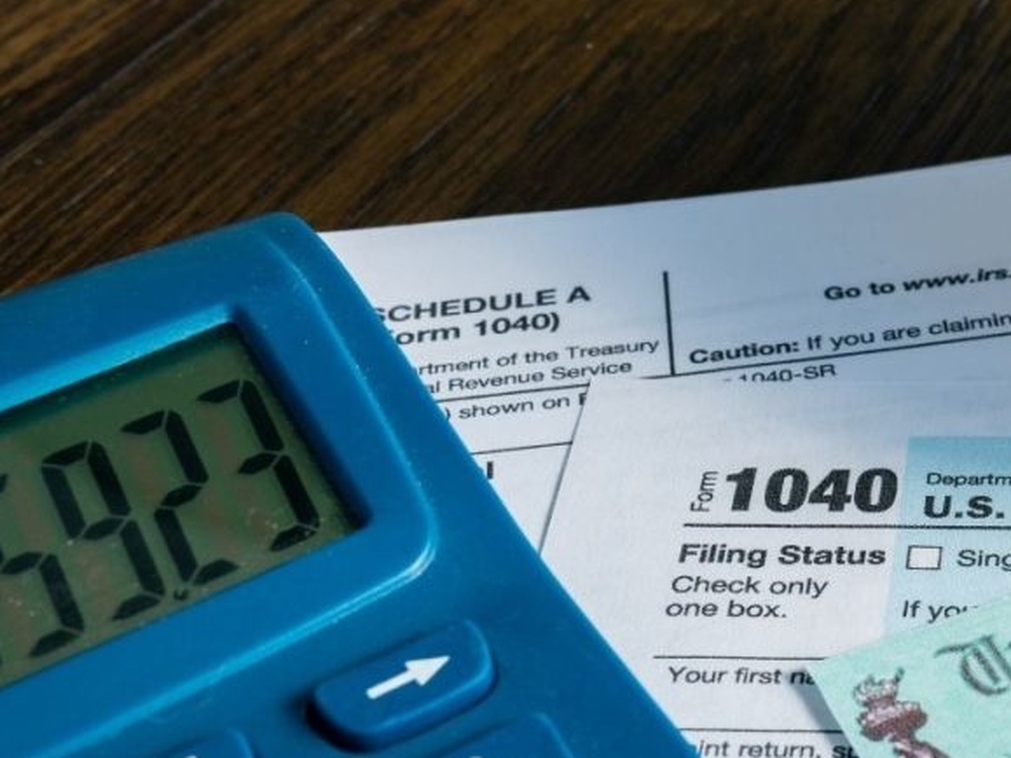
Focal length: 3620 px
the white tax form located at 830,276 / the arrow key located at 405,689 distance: 9.6cm
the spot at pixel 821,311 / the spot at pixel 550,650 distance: 7.8cm
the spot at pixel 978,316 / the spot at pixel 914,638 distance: 5.1cm
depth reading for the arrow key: 33.2cm
